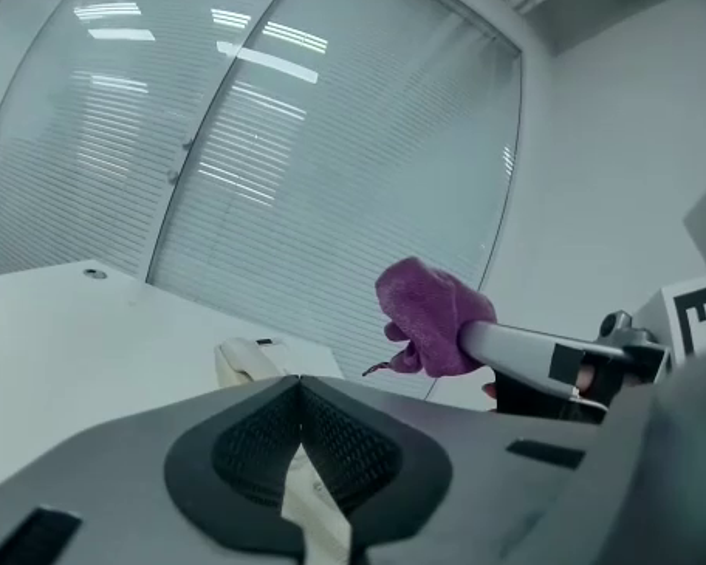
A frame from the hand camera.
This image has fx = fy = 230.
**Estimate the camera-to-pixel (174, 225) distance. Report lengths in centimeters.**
53.5 cm

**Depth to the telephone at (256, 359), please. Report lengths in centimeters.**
33.0 cm

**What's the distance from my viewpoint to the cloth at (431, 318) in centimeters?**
16.4 cm

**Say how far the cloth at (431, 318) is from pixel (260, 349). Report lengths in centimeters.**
32.7 cm

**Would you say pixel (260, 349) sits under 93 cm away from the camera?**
Yes

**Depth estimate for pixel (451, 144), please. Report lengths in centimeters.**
75.1 cm

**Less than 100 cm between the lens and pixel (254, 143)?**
Yes

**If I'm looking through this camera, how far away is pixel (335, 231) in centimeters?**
68.6 cm

